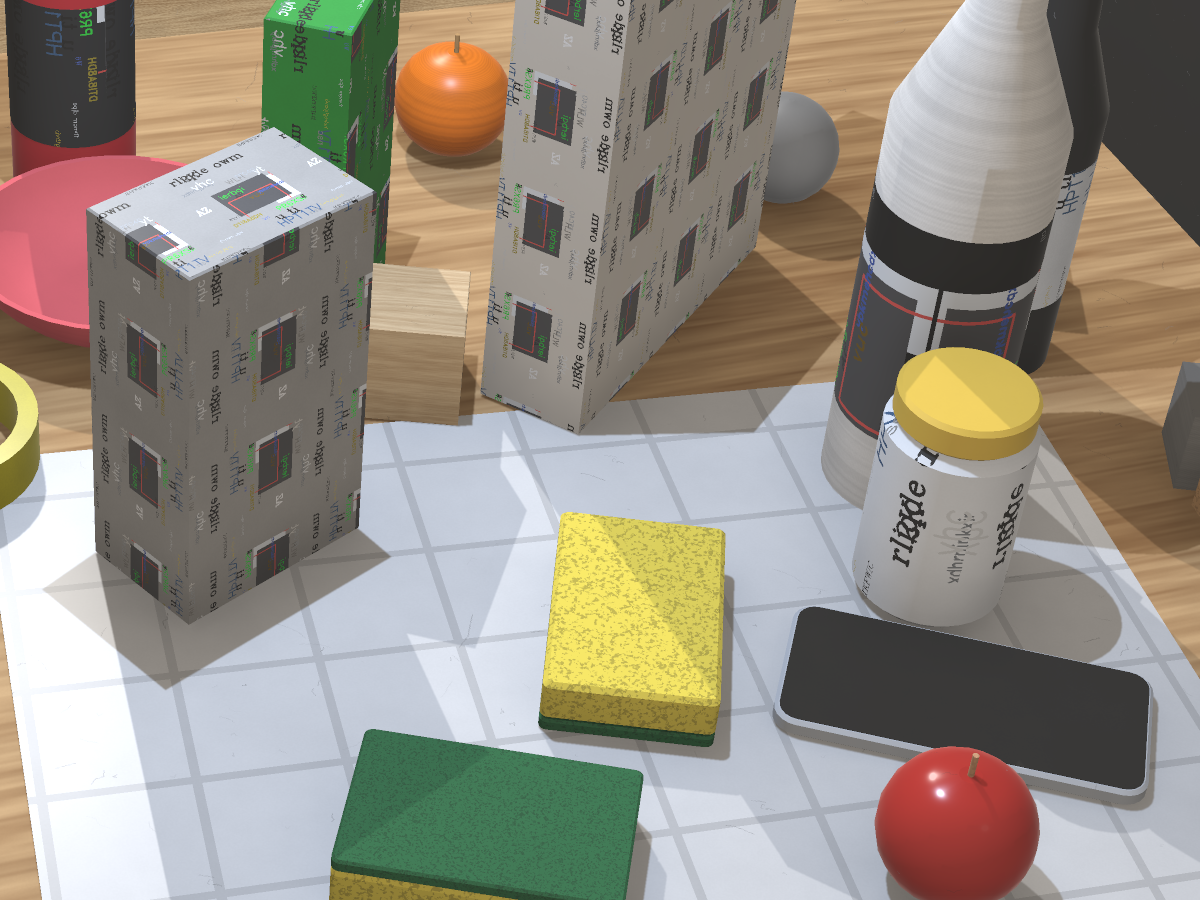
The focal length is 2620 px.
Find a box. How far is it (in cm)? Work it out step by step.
Pixel: (228, 368)
Endpoints: (229, 146), (241, 594)
Size in the image = sqrt((241 - 229)**2 + (594 - 146)**2) = 448 px
Actual size ~ 18.6 cm
Depth = focal length * actual size / size in the image = 2620 * 18.6 / 448 = 108.8 cm
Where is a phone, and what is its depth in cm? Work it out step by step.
Pixel: (966, 702)
Endpoints: (783, 664), (1150, 743)
Size in the image = sqrt((1150 - 783)**2 + (743 - 664)**2) = 375 px
Actual size ~ 15.0 cm
Depth = focal length * actual size / size in the image = 2620 * 15.0 / 375 = 104.8 cm
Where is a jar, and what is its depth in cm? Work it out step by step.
Pixel: (948, 487)
Endpoints: (913, 623), (981, 351)
Size in the image = sqrt((981 - 913)**2 + (623 - 351)**2) = 280 px
Actual size ~ 11.8 cm
Depth = focal length * actual size / size in the image = 2620 * 11.8 / 280 = 110.4 cm
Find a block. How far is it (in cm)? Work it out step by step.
Pixel: (416, 343)
Endpoints: (409, 421), (422, 267)
Size in the image = sqrt((422 - 409)**2 + (421 - 267)**2) = 155 px
Actual size ~ 7.0 cm
Depth = focal length * actual size / size in the image = 2620 * 7.0 / 155 = 118.3 cm
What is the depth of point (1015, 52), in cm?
103.2
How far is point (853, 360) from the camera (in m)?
1.13
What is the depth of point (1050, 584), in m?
1.14
